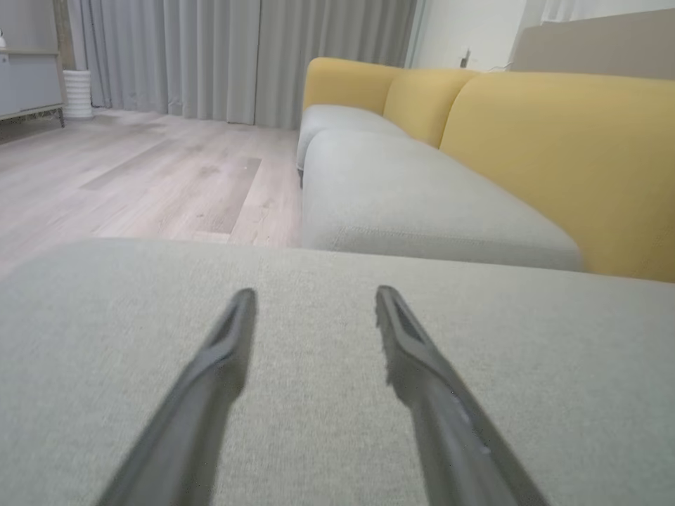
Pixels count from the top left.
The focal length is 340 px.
Along the camera's viewing axis, the spot at pixel (353, 387) is 247 mm out.
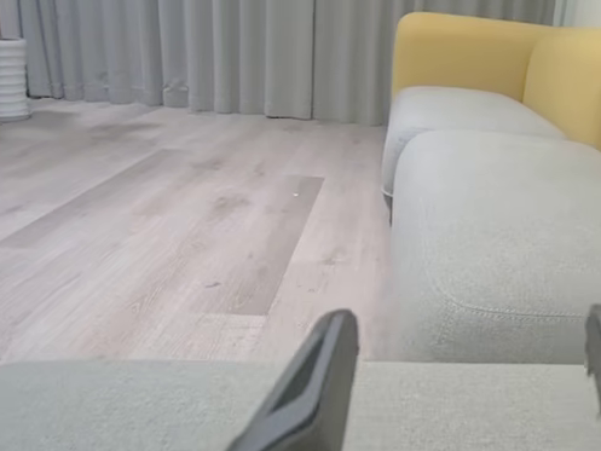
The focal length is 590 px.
Along the camera's viewing axis, the spot at pixel (299, 262) is 1636 mm out.
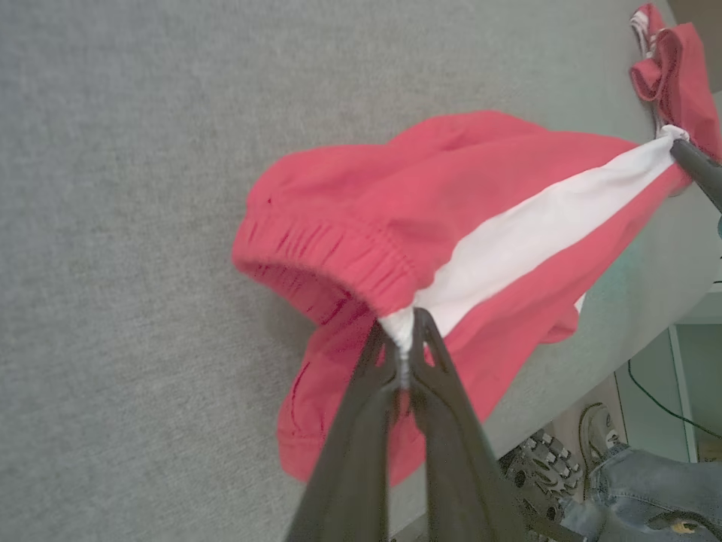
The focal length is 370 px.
Along the camera's viewing axis, the spot at pixel (291, 124) is 174 mm out.
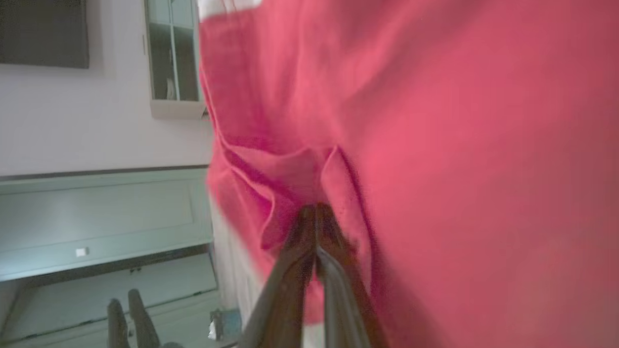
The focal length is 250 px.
Along the camera's viewing axis, the spot at pixel (169, 298) is 2820 mm out.
